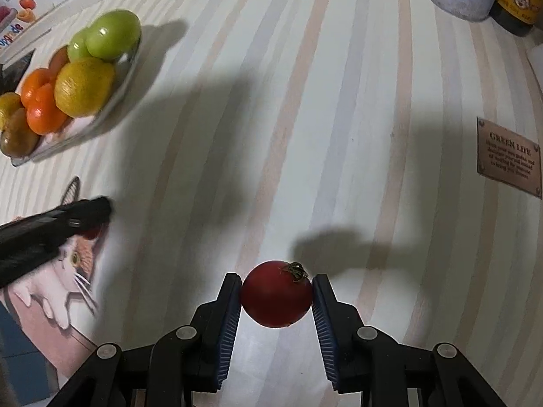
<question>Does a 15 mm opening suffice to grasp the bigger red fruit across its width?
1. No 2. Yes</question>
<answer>1</answer>
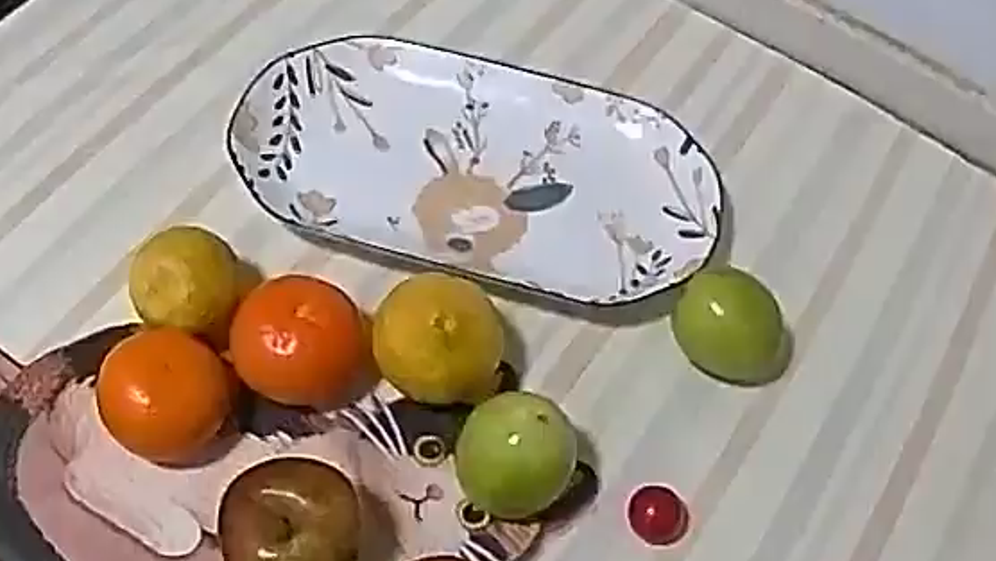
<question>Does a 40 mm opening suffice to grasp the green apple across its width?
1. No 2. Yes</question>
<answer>1</answer>
